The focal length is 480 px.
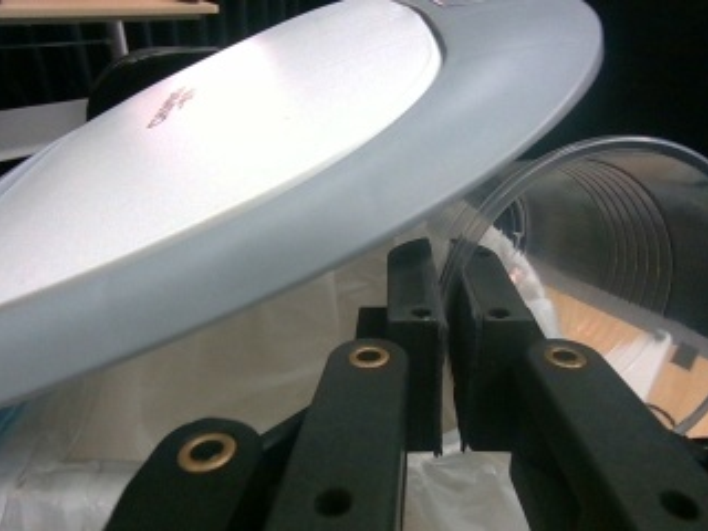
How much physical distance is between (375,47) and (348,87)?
2.4cm

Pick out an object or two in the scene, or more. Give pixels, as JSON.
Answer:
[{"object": "clear plastic cup", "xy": [631, 275]}]

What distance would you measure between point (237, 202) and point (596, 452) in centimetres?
6.3

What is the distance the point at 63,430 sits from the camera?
12.2cm

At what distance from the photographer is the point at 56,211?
11.9cm

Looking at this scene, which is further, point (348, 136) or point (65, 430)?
point (65, 430)

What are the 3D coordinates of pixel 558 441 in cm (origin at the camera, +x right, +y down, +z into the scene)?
(2.6, 2.2, 5.8)

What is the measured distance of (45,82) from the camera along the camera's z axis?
68.93 inches

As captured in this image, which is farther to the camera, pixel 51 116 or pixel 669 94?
pixel 51 116

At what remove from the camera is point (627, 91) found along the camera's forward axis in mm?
1099

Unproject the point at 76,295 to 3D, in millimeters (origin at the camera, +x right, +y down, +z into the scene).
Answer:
(-44, 5, 81)

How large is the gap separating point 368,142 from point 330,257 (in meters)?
0.021

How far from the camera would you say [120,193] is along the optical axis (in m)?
0.108

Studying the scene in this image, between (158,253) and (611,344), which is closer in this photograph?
(158,253)

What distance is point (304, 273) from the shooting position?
0.243 feet

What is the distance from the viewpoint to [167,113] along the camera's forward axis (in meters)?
0.148

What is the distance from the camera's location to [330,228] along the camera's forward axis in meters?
0.075

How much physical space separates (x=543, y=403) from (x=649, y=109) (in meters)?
1.284
